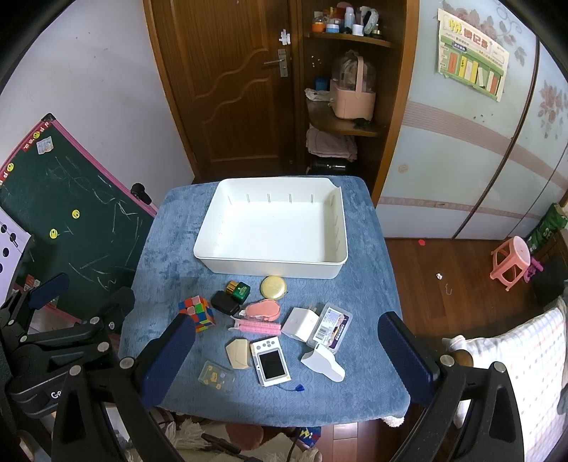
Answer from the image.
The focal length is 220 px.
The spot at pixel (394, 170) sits 0.851 meters from the camera.
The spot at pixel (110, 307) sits 0.100 meters from the camera.
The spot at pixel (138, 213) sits 0.662 meters from the camera.
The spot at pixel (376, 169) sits 0.858 meters from the camera.
